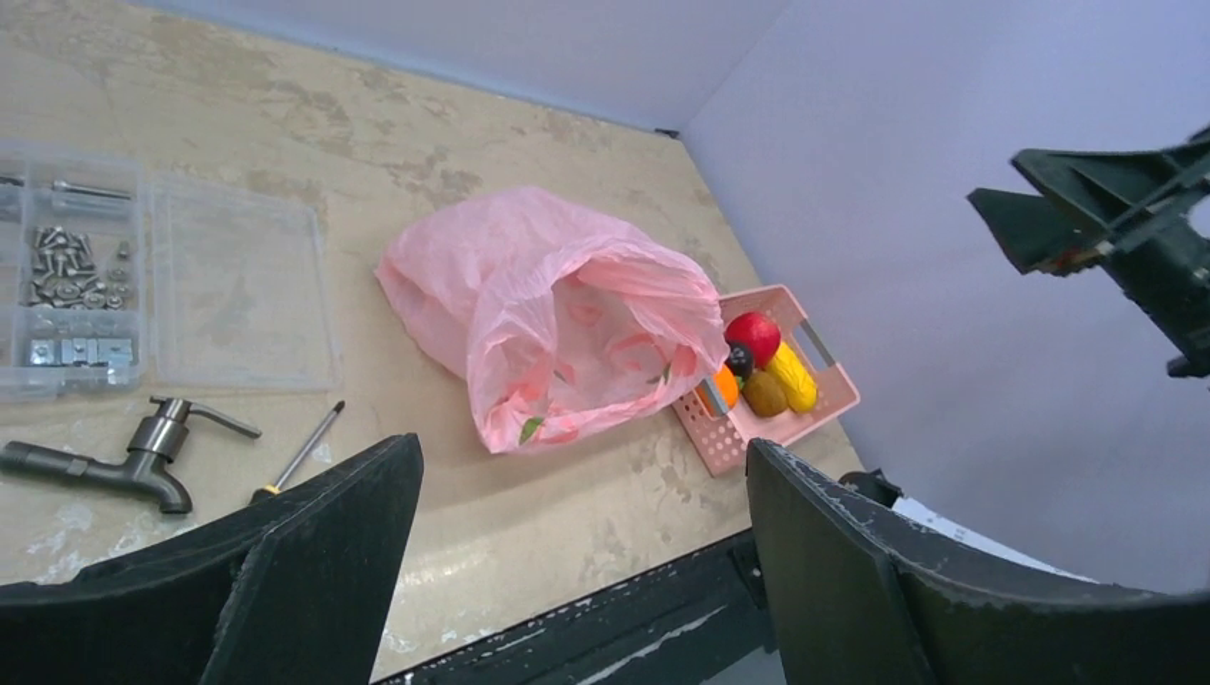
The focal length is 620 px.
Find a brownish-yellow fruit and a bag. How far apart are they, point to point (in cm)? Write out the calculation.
Brownish-yellow fruit: at (762, 388), depth ≈ 84.4 cm
Bag: at (602, 364), depth ≈ 71.9 cm
Gap in the image plane ≈ 22.0 cm
Depth gap = 84.4 − 71.9 = 12.5 cm
Straight-line distance = √(gap in the image plane² + depth gap²) = √(22.0² + 12.5²) = 25.3 cm
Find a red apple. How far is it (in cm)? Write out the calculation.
Location: (754, 331)
Edges: (736, 318), (775, 352)
Span in the image = √((775 − 736)² + (352 − 318)²) = 52 px
Actual span ≈ 7.2 cm
Distance from the camera = focal length × actual span ÷ span in the image = 620 × 7.2 ÷ 52 = 85.8 cm
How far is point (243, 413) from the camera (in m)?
0.480
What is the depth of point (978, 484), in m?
0.850
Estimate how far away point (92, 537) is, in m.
0.388
